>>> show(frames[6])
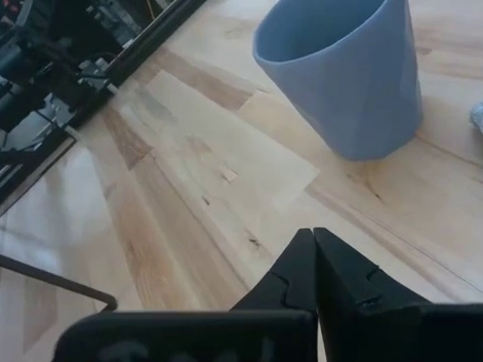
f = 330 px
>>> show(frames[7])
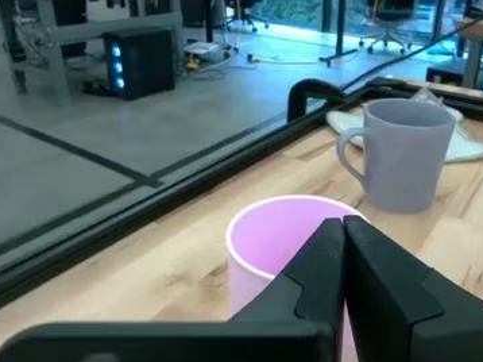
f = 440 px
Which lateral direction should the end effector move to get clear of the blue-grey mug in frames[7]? Left
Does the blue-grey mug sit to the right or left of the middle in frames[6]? Right
